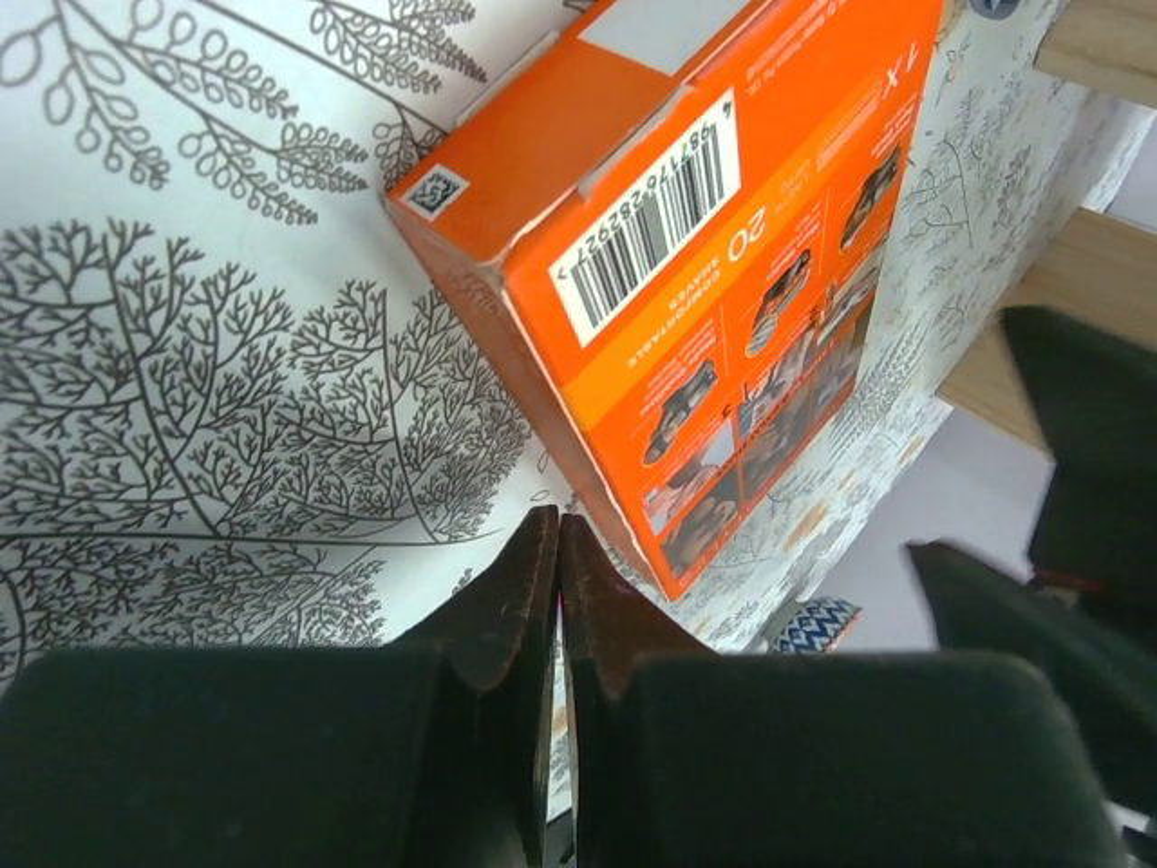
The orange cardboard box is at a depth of 10 cm.
